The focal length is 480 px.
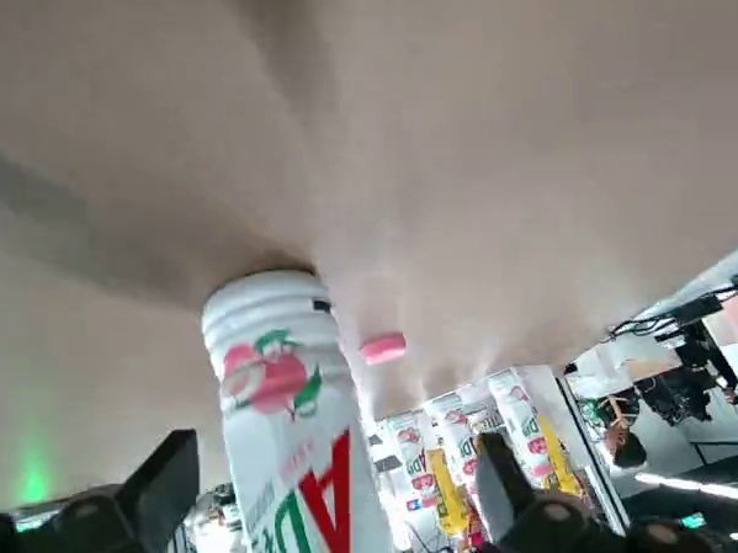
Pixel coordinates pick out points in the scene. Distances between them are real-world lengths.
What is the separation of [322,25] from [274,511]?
16.7 cm

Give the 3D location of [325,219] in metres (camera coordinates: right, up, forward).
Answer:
(-0.018, 0.023, 0.197)

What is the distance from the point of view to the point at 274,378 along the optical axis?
0.200 metres

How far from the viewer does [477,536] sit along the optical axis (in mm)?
1049

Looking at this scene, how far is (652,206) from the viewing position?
1.004 ft

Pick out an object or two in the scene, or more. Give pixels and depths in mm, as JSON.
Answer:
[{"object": "bottle", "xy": [291, 439], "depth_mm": 193}]

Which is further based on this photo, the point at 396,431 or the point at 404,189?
the point at 396,431

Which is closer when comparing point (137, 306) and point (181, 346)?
point (137, 306)

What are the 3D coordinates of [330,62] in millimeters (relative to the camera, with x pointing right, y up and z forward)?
(-10, 55, 124)

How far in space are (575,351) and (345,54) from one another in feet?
3.308

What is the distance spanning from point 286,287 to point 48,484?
19.83 inches

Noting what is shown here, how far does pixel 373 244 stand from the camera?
0.232 meters

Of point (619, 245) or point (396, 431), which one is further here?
point (396, 431)

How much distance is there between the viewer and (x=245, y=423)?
0.642ft

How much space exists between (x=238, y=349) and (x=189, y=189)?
7.9cm

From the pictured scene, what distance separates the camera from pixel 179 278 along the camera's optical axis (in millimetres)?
203

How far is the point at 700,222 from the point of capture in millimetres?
377

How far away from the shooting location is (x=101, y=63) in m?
0.104
